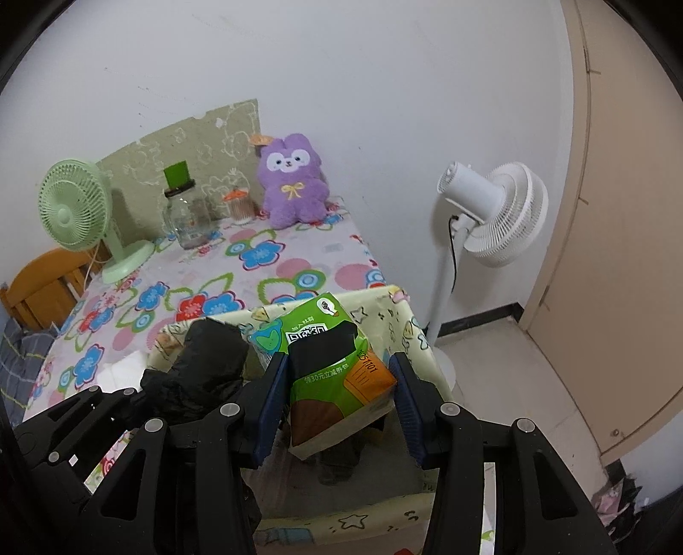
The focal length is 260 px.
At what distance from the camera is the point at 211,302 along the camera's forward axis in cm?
35.4

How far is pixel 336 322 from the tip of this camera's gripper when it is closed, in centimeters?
2.2

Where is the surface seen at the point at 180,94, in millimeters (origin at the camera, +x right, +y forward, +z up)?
(-366, 391, 458)

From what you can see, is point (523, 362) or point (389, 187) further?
point (523, 362)

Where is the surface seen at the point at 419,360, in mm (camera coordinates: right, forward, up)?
(48, 148, -40)

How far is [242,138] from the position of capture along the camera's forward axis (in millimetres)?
505

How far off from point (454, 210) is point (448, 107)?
319 millimetres

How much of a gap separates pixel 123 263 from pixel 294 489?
24.03 inches

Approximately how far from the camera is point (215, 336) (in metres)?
0.128

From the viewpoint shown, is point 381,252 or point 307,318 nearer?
point 307,318

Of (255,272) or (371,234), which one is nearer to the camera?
(255,272)

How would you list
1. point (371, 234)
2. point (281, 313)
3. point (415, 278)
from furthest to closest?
point (415, 278) → point (371, 234) → point (281, 313)

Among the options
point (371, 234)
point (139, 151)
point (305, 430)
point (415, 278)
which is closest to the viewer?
point (305, 430)

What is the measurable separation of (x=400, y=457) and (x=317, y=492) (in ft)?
0.224

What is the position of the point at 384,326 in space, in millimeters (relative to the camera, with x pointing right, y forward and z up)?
(36, 205, -26)

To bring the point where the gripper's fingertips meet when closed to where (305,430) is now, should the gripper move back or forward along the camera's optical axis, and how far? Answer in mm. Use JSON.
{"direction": "back", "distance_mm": 25}

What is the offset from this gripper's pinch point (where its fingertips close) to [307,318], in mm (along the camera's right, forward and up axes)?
(-17, 3, 23)

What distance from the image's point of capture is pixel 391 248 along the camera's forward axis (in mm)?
777

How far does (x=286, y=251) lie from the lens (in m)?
0.439

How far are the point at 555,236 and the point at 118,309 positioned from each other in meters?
1.386

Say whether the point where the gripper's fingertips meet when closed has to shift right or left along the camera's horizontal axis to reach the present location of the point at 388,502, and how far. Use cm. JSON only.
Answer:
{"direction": "right", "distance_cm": 2.3}

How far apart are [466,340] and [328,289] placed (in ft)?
3.335

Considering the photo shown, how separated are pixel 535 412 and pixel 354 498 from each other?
3.517 ft

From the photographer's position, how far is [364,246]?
432 millimetres

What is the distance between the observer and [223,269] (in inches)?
16.52

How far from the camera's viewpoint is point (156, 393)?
9.1 cm

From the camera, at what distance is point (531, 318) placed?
1026 millimetres
